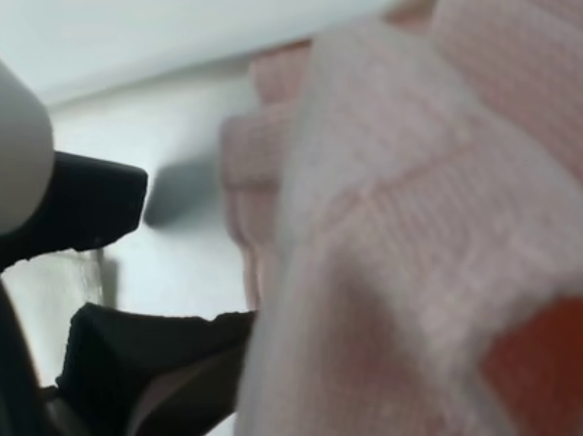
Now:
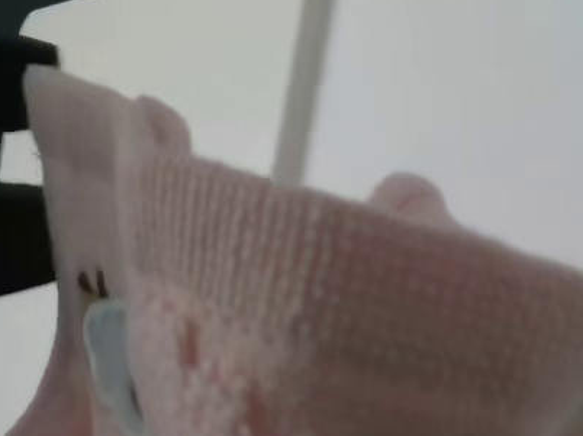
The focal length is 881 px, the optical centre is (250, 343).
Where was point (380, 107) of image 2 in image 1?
out of view
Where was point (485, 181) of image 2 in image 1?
out of view
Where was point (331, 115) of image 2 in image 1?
out of view
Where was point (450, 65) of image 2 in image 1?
out of view
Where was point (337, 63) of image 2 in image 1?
out of view
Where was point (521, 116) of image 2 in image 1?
out of view
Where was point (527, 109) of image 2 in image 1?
out of view
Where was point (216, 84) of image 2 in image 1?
out of view
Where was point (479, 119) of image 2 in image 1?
out of view
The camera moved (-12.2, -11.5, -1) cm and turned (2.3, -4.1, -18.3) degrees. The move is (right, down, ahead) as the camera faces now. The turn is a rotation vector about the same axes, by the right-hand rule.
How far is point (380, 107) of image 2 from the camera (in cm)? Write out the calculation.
In image 1: out of view, so can't triangulate
Estimated depth ~ 40.0 cm
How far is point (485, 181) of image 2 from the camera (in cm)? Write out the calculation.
In image 1: out of view, so can't triangulate
Estimated depth ~ 35.3 cm
